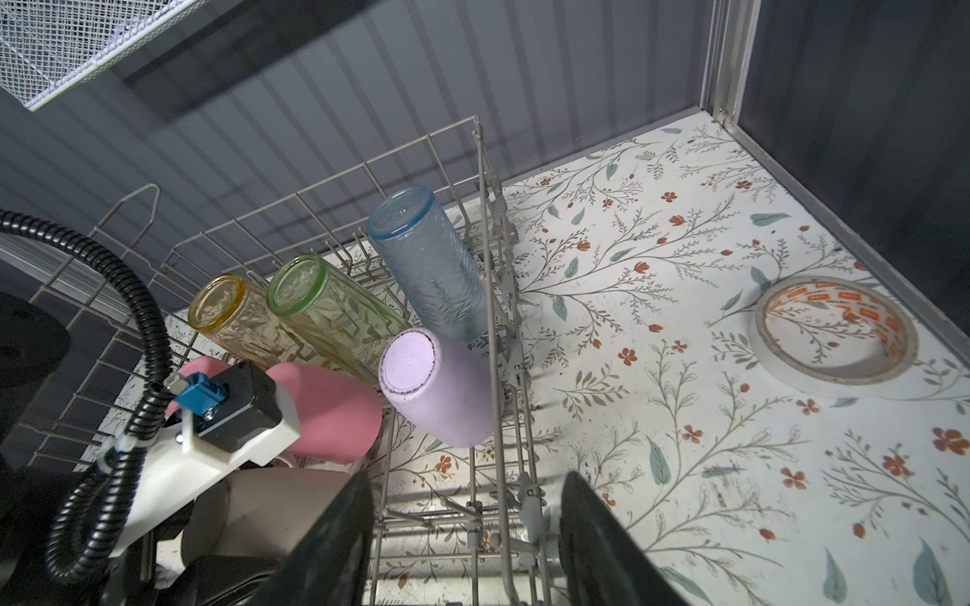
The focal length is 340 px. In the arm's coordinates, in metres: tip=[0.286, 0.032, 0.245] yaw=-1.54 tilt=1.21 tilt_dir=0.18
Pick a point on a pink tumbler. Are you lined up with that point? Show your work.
Pink tumbler: pixel (436, 384)
Spot straight below the gripper: (576, 564)
Offset right in the picture ≈ -0.055 m
Offset up in the picture ≈ 0.084 m
Picture right, in the arm's axes = (cos(yaw), sin(yaw)) = (cos(-1.54), sin(-1.54)) = (0.031, -1.000)
Picture up, in the arm's axes = (-sin(yaw), cos(yaw)) = (1.000, 0.031)
Move = offset right × picture right + offset up × picture up = -0.055 × (0.031, -1.000) + 0.084 × (1.000, 0.031) = (0.082, 0.058) m
Target = tip + move = (0.286, 0.032) + (0.082, 0.058) = (0.368, 0.090) m
Distance to move = √(0.082² + 0.058²) = 0.100 m
Lined up (within 0.02 m)? 0.100 ≥ 0.02, so no
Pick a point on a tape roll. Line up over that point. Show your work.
Tape roll: pixel (833, 337)
Spot straight below the gripper: (576, 564)
Offset right in the picture ≈ 0.236 m
Offset up in the picture ≈ 0.132 m
Picture right, in the arm's axes = (cos(yaw), sin(yaw)) = (cos(-1.54), sin(-1.54)) = (0.031, -1.000)
Picture up, in the arm's axes = (-sin(yaw), cos(yaw)) = (1.000, 0.031)
Move = offset right × picture right + offset up × picture up = 0.236 × (0.031, -1.000) + 0.132 × (1.000, 0.031) = (0.139, -0.232) m
Target = tip + move = (0.286, 0.032) + (0.139, -0.232) = (0.425, -0.200) m
Distance to move = √(0.139² + (-0.232)²) = 0.270 m
Lined up before moving (within 0.02 m)? 0.270 ≥ 0.02, so no
